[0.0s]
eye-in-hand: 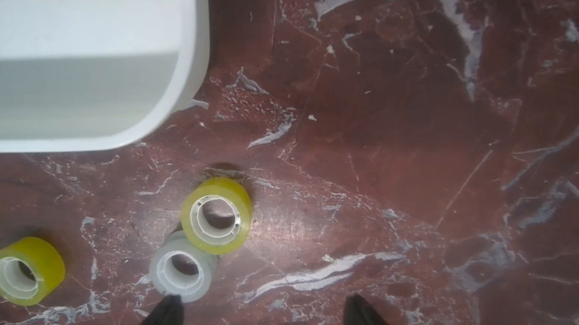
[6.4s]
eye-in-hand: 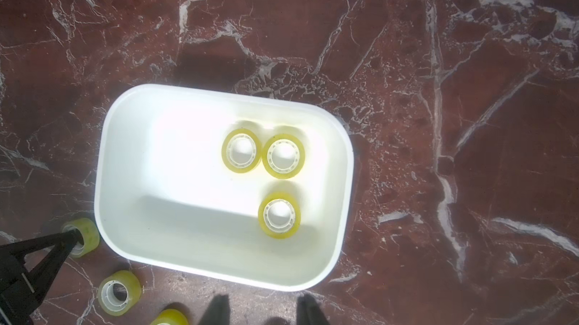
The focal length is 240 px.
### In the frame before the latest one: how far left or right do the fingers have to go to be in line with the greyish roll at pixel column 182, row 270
6.6 centimeters left

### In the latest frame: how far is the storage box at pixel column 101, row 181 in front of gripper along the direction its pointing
Around 14.9 centimeters

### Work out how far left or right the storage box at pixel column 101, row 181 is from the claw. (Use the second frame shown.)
16.2 centimeters left

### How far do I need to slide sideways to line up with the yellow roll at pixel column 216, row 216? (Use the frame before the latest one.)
3.6 centimeters left

